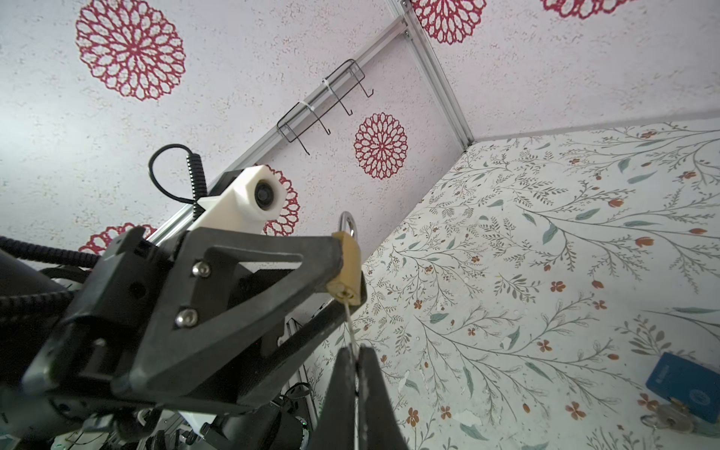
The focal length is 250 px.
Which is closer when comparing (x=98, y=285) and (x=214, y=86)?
(x=98, y=285)

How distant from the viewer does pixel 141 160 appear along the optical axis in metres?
0.515

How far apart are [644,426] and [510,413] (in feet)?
0.336

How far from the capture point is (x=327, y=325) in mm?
119

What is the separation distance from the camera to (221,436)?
310 millimetres

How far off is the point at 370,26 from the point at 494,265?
0.616 meters

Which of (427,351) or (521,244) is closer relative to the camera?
(427,351)

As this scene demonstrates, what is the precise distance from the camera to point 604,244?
0.332 metres

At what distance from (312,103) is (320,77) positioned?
0.250 feet

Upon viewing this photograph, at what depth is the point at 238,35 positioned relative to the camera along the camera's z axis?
21.45 inches

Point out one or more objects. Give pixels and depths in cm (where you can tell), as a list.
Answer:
- key (349, 326)
- brass padlock (345, 268): 10.9 cm

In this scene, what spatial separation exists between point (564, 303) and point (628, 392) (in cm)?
9.6

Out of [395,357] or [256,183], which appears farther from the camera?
[395,357]

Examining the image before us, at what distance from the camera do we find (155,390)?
9.0 cm

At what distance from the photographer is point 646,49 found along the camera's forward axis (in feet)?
1.302

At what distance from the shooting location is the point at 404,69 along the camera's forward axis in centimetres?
70.6

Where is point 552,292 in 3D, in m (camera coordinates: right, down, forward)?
(0.256, 0.090, 0.330)

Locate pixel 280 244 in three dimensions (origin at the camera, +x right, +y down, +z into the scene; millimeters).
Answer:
(-35, 11, 113)
